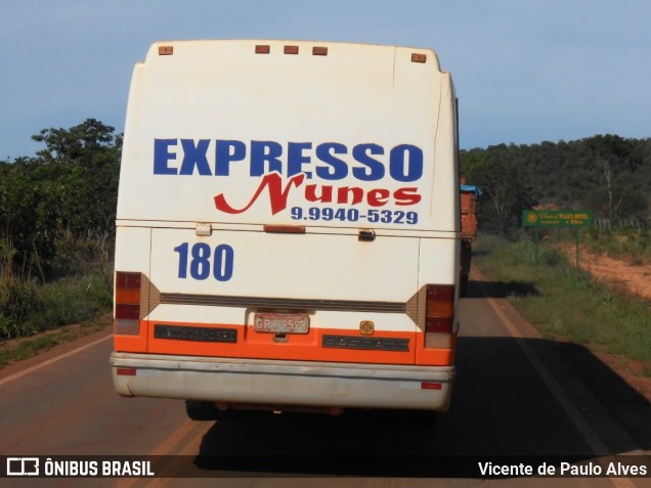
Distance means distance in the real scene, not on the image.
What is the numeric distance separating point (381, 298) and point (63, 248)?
18223 millimetres

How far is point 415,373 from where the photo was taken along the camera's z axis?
6.32 metres

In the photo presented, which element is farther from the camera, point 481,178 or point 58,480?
point 481,178

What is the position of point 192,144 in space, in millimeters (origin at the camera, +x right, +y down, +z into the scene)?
(-978, -733, 6536)

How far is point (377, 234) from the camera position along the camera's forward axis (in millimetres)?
6418

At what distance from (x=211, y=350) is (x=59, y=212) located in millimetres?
18720

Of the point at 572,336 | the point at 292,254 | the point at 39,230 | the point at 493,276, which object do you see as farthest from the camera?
the point at 493,276

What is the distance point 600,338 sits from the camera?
14987 millimetres

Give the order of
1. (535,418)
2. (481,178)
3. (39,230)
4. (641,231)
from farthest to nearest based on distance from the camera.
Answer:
(481,178), (641,231), (39,230), (535,418)

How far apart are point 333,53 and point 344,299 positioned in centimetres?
183

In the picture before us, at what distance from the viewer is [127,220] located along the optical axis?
6.53 m

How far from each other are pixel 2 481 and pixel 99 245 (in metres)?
17.9

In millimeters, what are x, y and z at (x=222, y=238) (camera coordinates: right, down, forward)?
(-754, -38, 6493)

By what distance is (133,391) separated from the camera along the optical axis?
21.2ft

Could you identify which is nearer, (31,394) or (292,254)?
(292,254)

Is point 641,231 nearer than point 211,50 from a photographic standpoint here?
No

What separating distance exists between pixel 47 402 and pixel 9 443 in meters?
1.70

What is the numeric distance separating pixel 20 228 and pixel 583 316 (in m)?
12.8

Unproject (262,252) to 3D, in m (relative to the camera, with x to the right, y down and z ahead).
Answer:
(-0.46, 0.06, 6.49)

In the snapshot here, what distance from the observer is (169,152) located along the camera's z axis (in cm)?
654

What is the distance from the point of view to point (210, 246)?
6493 mm

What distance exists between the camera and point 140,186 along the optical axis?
654 cm

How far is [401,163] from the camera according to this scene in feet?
21.2
